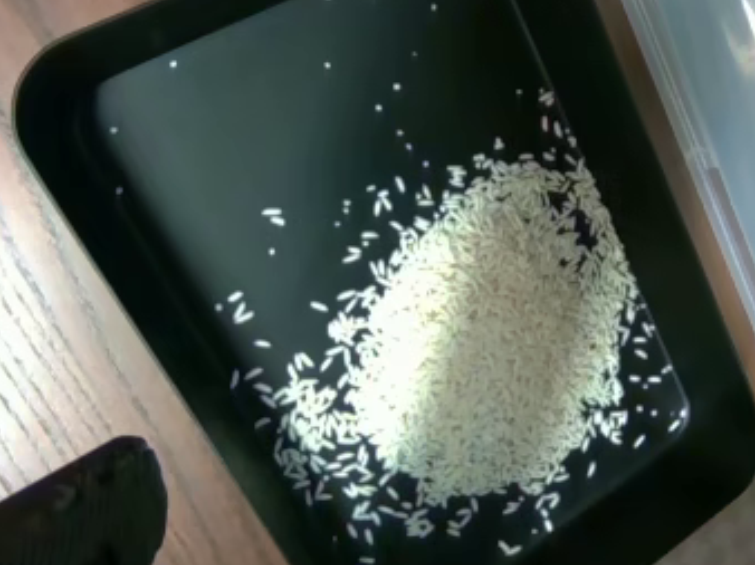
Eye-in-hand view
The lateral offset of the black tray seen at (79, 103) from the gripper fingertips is 5.3 inches to the left.
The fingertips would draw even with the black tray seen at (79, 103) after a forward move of 6.3 inches.
